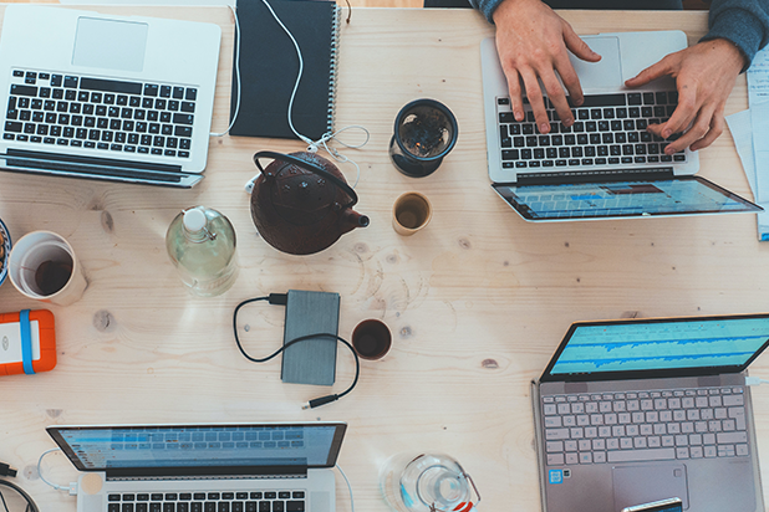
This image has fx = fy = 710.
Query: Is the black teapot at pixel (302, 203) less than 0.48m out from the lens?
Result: no
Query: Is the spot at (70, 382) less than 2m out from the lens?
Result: yes
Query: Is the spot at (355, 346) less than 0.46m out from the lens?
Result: no
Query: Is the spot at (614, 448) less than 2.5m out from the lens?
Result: yes
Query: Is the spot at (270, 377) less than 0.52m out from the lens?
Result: no
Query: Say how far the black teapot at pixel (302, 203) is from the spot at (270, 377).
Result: That's roughly 27.8cm.
